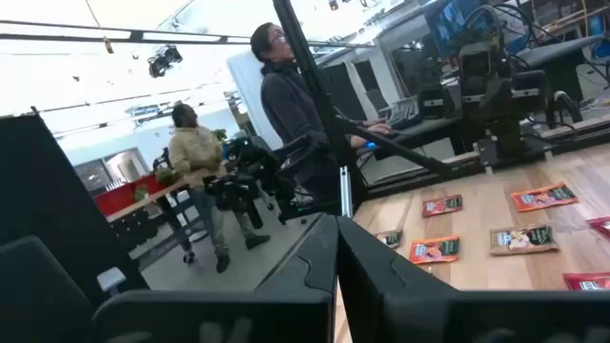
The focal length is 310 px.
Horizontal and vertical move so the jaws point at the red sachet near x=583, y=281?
About 27.3 cm right and 15.8 cm down.
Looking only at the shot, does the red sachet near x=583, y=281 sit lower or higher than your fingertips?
The red sachet near x=583, y=281 is lower in the shot.
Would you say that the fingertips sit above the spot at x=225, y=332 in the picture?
Yep.
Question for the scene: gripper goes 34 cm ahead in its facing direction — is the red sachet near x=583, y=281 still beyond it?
nope
